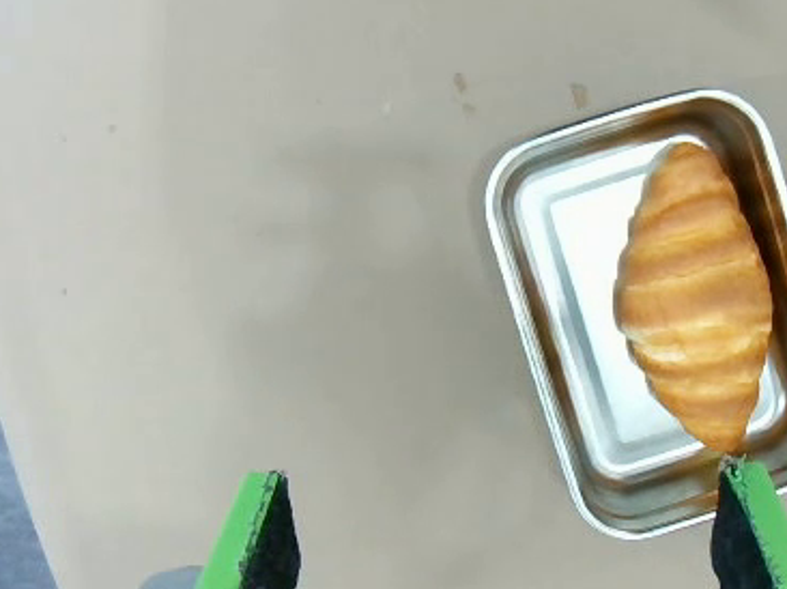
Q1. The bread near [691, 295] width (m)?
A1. About 0.070 m across.

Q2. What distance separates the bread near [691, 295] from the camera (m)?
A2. 0.330 m from the camera.

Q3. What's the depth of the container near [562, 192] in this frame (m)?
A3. Approximately 0.368 m.

